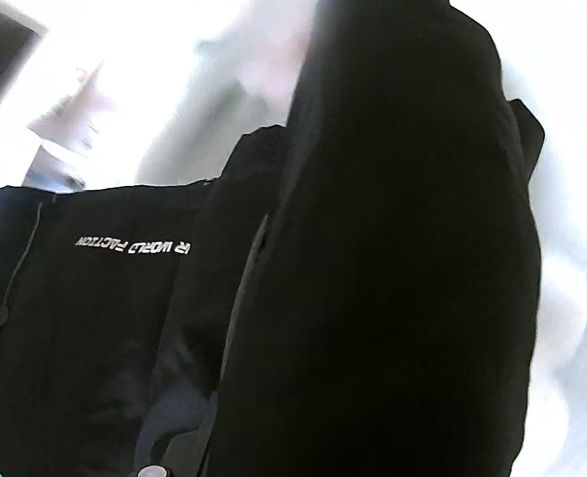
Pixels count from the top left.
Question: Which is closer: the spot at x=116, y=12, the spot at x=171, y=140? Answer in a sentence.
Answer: The spot at x=171, y=140 is nearer the lens.

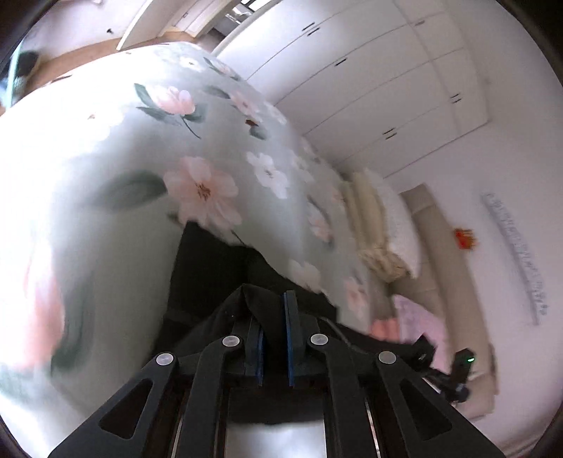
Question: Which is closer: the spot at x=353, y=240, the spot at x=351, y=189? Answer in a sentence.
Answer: The spot at x=353, y=240 is nearer the lens.

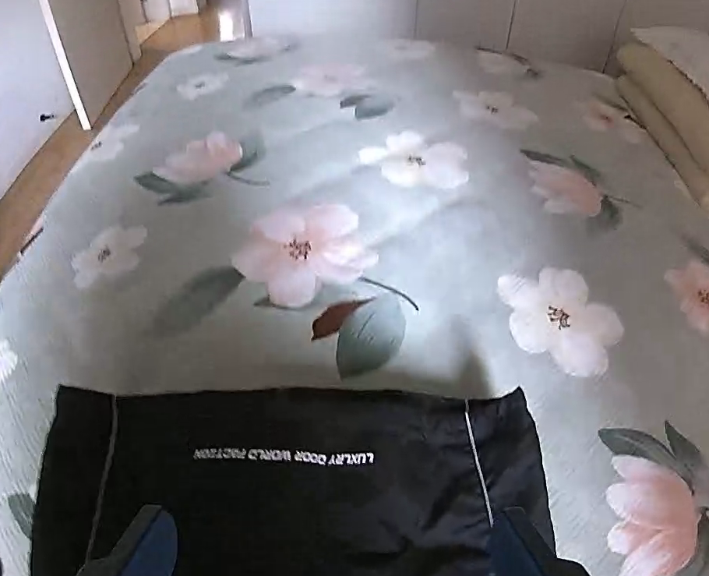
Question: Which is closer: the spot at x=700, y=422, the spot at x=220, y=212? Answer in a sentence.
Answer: The spot at x=700, y=422 is nearer the lens.

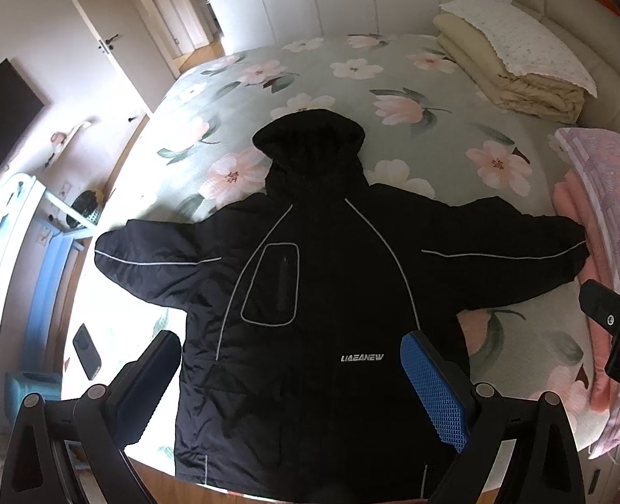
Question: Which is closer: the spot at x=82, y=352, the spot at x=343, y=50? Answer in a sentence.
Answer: The spot at x=82, y=352 is nearer the lens.

